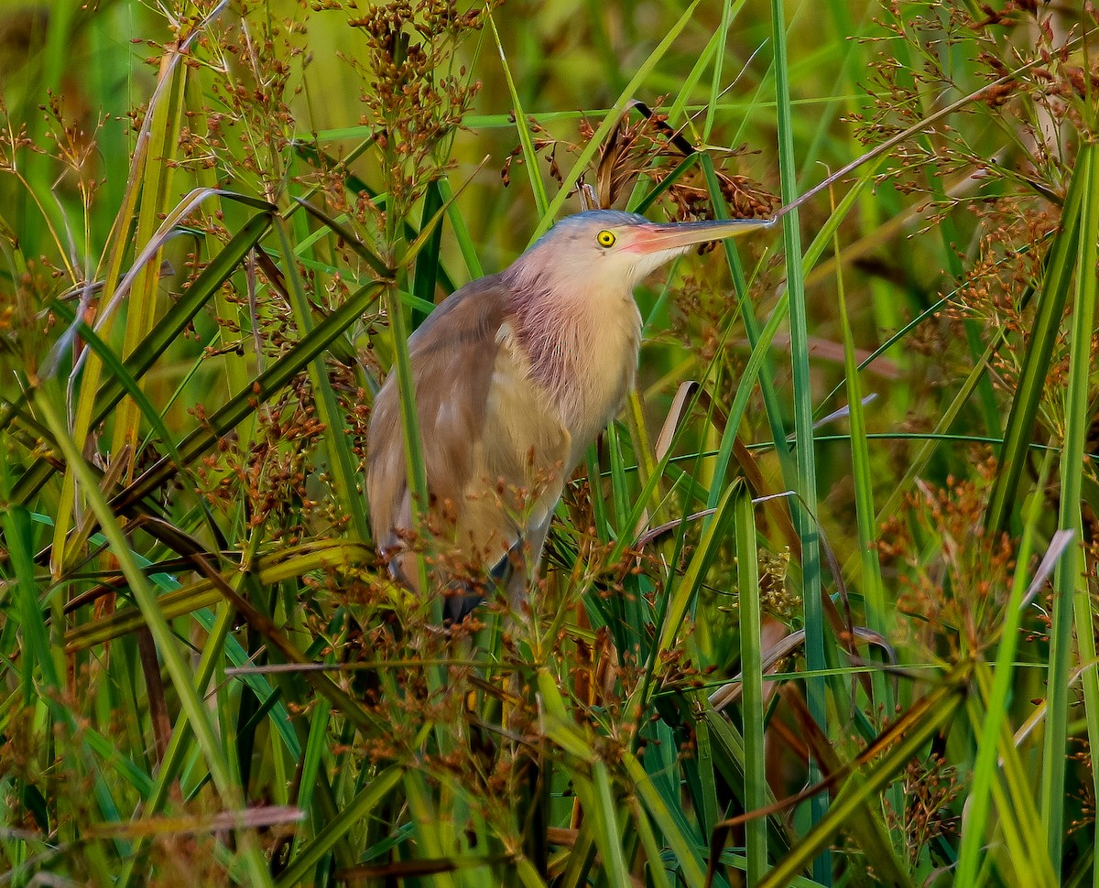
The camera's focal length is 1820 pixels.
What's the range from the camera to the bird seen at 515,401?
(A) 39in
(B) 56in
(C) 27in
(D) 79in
C
